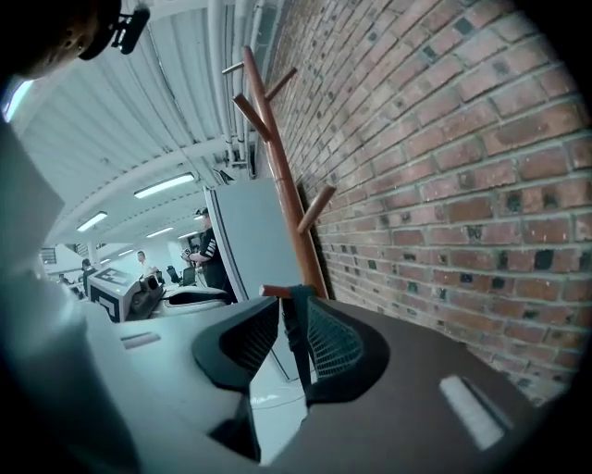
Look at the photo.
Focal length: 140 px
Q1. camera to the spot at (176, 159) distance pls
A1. 1.677 m.

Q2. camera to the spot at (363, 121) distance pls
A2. 0.346 m.

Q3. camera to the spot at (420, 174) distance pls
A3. 0.264 m.

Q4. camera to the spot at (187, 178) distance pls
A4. 1.946 m.

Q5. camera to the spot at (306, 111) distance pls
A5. 0.578 m.

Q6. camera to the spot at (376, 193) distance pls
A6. 0.414 m.

